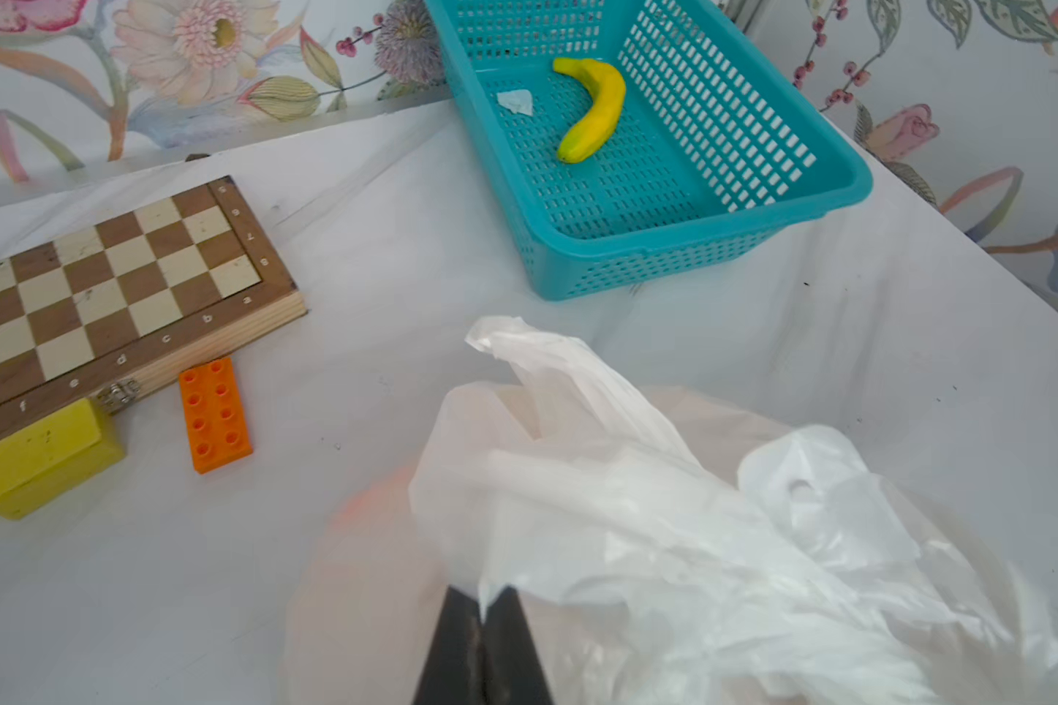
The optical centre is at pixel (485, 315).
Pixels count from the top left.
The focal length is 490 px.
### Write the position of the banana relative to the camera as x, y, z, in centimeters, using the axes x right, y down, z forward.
(11.3, -17.3, 46.7)

